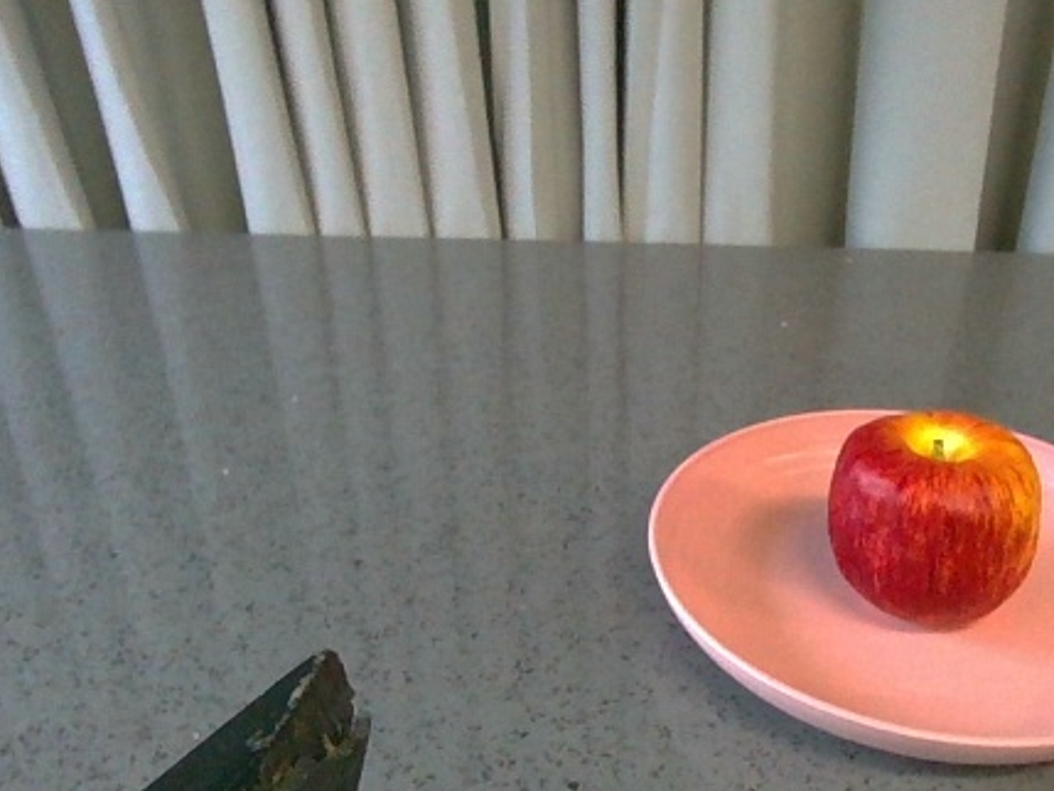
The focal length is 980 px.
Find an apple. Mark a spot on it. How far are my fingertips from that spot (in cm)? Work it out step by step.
Where the fingertips would meet: at (744, 665), depth ≈ 10.2 cm
Apple: at (934, 492), depth ≈ 30.3 cm
Forward = object depth - fingertip depth = 30.3 - 10.2 = 20.1 cm
Right of the fingertips ≈ 7.7 cm
Down from the fingertips ≈ -1.1 cm
Straight-line distance = √(forward² + right² + down²) = √(20.1² + 7.7² + (-1.1)²) = 21.6 cm
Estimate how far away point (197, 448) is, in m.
0.448
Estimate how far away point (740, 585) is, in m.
0.354
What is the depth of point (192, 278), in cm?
64.8
